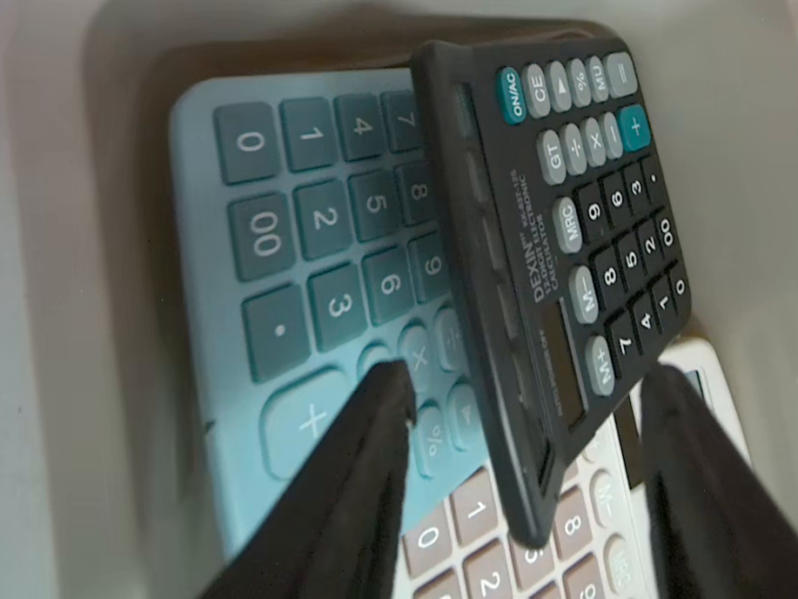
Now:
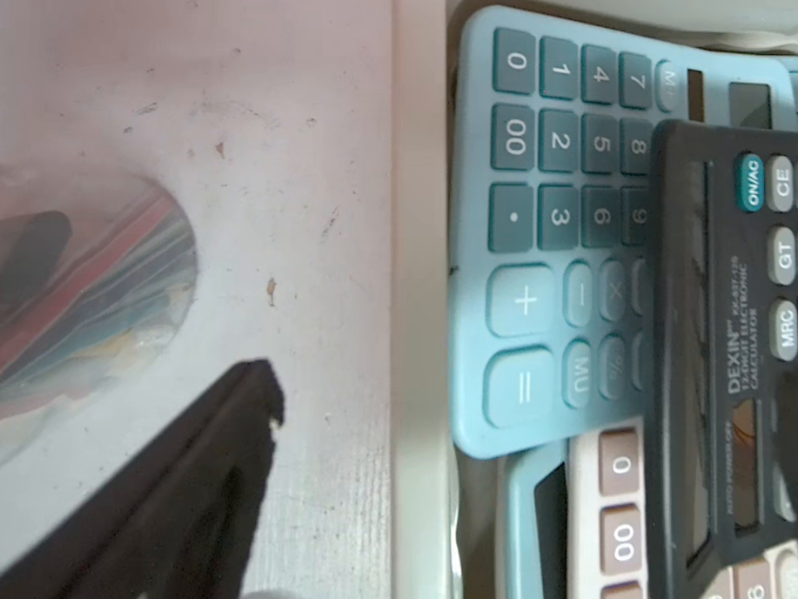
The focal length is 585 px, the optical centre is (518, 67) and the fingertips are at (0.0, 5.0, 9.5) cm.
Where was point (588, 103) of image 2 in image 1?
[352, 162]
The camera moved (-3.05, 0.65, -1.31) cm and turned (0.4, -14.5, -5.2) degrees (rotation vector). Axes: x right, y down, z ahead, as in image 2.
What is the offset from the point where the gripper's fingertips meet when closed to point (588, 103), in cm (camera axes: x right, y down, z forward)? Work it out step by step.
In image 1: (352, 162)
Lens distortion: small
Corrected for the turn = (352, 162) rotated by (-0.4, 14.5, 5.2) degrees = (496, 154)
Parallax in x = 496 − 588 = -92 px
Pixels from centre = 496 − 518 = -22 px
Depth = (focal length × move right − pixels from centre × move ahead) ÷ parallax = (585 × (-3.05) − (-22) × (-1.31)) ÷ (-92) = (-1784.25 − 28.82) ÷ (-92) = -1813.07 ÷ (-92) = 19.7 cm
Right of the camera = (x − centre x) × depth ÷ focal length = (588 − 518) × 19.7 ÷ 585 = 2.4 cm
Down from the camera = (y − centre y) × depth ÷ focal length = (103 − 67) × 19.7 ÷ 585 = 1.2 cm
Offset = (right, down, depth) − fingertips = (2.4, 1.2, 19.7) − (0.0, 5.0, 9.5) = (2.4, -3.8, 10.2) cm
Is that point where the fingertips would close? no
